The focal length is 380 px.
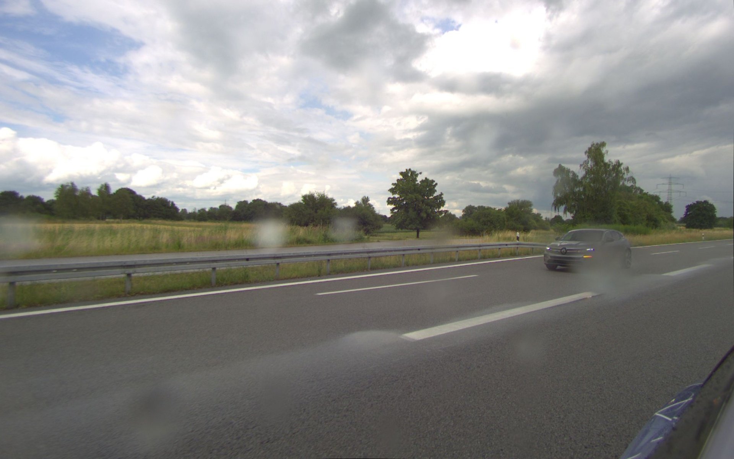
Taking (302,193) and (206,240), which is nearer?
(206,240)

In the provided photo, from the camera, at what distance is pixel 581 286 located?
9.52 meters

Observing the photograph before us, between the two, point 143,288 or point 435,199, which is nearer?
point 143,288

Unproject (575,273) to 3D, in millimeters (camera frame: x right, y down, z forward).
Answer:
(6846, 1492, 12166)

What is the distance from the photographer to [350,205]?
6879 centimetres

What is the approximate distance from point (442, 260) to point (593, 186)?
67683 mm

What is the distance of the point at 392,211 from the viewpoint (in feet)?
174

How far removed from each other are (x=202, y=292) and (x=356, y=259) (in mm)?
9101

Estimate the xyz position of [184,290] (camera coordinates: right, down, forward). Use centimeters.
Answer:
(-425, 149, 908)

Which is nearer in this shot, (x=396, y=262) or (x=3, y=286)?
(x=3, y=286)

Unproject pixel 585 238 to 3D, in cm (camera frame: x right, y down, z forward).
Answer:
(797, 46, 1354)

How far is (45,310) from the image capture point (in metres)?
6.86

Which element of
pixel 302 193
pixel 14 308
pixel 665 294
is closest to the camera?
pixel 14 308

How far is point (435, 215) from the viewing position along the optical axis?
5159 cm

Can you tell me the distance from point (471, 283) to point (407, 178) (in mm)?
41528

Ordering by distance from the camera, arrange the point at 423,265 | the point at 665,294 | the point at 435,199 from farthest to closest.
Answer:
the point at 435,199 → the point at 423,265 → the point at 665,294

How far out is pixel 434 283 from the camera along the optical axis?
10090mm

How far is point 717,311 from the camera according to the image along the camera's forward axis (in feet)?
22.2

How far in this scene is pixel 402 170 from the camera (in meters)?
52.4

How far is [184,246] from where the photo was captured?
764 inches

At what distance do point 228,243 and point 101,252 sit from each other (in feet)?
20.2

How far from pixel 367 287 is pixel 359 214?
190 ft

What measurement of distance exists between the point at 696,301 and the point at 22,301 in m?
13.5
